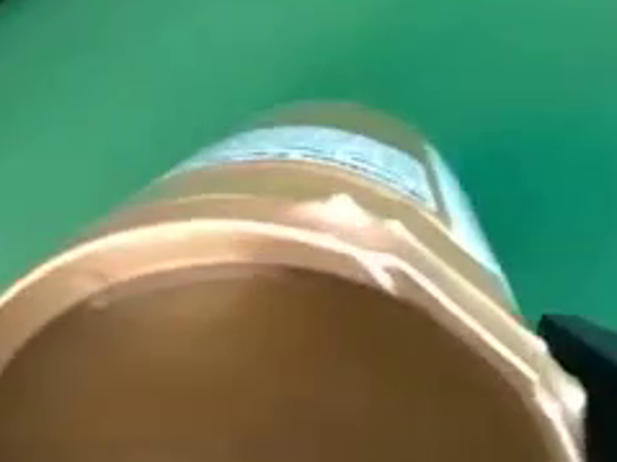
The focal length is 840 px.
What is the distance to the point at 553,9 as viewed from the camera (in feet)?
0.533

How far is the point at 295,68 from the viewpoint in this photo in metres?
0.169

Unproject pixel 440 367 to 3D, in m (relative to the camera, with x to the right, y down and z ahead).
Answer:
(0.012, 0.012, 0.079)

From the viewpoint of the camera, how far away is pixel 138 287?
7.5 centimetres

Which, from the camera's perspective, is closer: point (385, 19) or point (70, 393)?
point (70, 393)

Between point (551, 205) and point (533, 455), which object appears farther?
point (551, 205)

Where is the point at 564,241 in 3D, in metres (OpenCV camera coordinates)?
(0.050, 0.002, 0.173)

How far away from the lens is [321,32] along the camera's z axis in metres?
0.167

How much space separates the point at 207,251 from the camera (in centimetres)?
7.1

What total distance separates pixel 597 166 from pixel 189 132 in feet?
0.265

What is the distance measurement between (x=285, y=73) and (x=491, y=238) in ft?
0.175

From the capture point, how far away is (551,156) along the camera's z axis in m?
0.169

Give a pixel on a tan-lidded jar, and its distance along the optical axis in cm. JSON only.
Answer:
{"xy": [254, 434], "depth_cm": 8.2}

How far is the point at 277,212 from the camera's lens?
0.076m

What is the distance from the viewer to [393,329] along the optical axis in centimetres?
7.8

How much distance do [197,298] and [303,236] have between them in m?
0.013

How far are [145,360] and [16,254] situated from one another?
117mm
